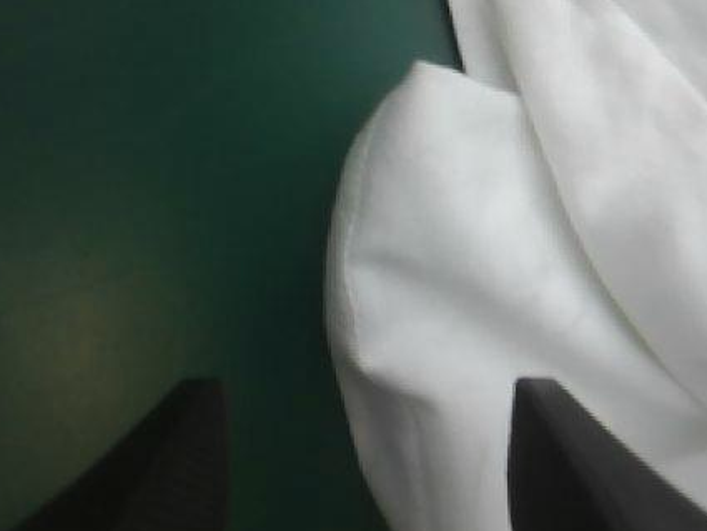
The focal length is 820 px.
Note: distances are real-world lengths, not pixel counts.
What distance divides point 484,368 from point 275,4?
0.084 metres

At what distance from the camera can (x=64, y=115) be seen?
0.165 m

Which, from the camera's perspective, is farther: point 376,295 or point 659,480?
point 376,295

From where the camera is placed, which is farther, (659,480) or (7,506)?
(7,506)

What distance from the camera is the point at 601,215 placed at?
156 millimetres

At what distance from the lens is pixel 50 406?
172 millimetres

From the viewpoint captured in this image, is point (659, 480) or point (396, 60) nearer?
point (659, 480)

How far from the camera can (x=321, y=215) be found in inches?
6.48

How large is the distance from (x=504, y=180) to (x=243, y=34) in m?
0.059

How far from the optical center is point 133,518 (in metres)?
0.082

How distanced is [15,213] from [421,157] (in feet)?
0.271

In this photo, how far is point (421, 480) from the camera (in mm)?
167

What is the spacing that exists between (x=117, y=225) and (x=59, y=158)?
0.69 inches

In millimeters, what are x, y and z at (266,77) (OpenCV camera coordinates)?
(-17, -37, 162)

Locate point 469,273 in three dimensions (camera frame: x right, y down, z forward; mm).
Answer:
(23, 2, 162)

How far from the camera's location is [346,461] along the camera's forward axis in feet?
0.561

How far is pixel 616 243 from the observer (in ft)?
0.512

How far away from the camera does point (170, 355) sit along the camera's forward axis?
0.169 m

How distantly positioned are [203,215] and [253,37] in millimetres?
37

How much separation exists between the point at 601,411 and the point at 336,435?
0.053m

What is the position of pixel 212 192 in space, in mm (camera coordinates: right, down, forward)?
(-28, -15, 165)
